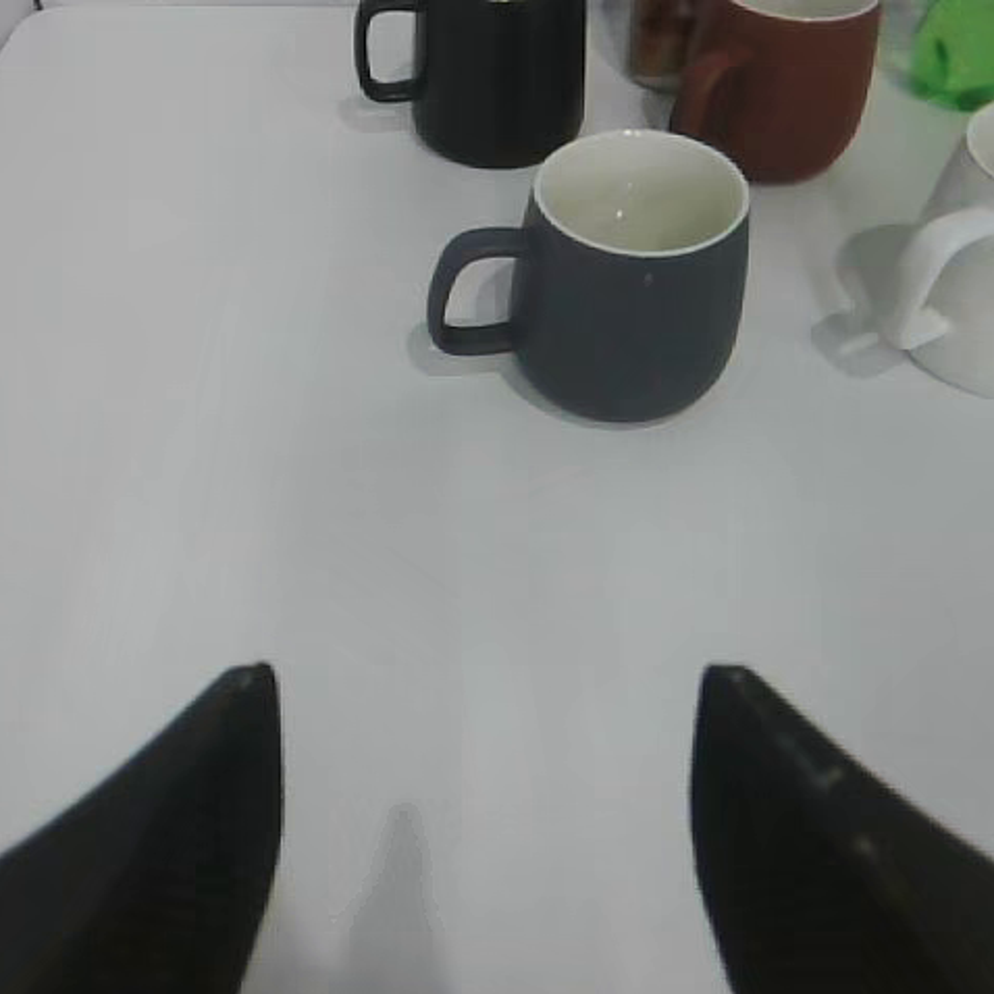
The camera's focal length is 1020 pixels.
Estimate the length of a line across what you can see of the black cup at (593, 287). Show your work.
Physical span ~ 11.2 cm
Endpoints: (542, 394), (668, 134)
Span in the image = sqrt((668 - 542)**2 + (394 - 134)**2) = 289 px
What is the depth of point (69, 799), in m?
0.297
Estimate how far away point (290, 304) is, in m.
0.448
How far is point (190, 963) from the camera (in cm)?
8.8
